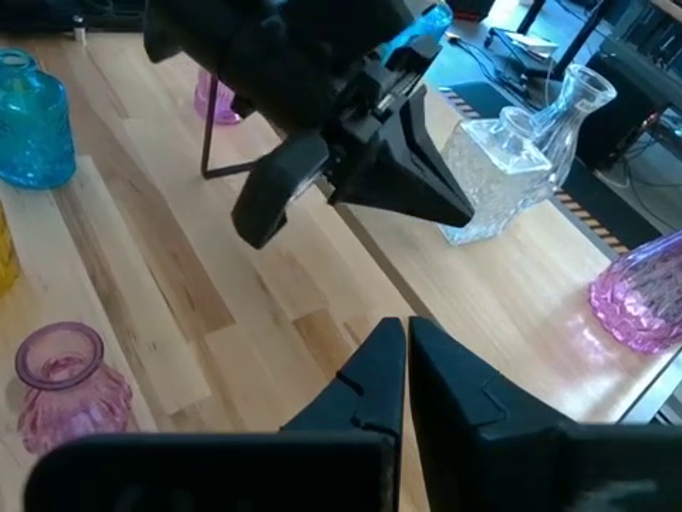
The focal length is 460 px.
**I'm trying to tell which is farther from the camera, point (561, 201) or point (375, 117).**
point (561, 201)

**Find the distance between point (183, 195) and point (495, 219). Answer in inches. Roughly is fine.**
12

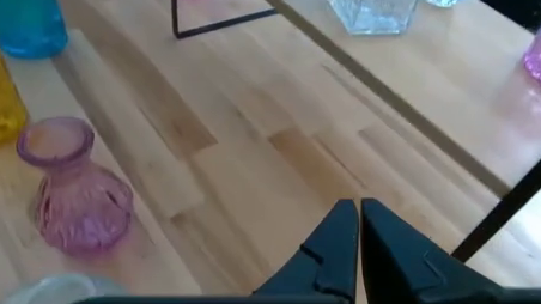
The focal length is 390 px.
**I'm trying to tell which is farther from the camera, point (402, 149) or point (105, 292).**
point (402, 149)

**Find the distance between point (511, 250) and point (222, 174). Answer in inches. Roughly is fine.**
11

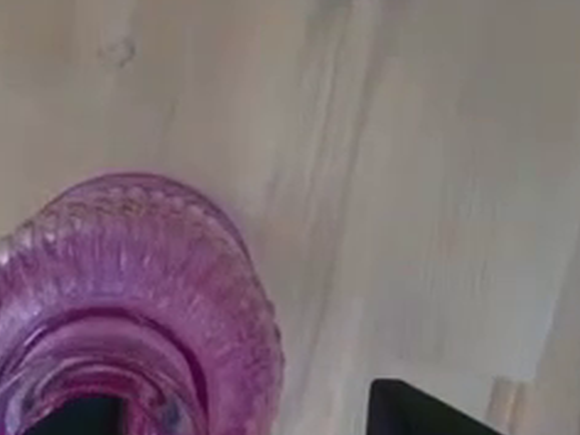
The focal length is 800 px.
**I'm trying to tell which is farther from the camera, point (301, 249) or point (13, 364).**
point (301, 249)

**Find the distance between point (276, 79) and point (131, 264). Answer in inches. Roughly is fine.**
4

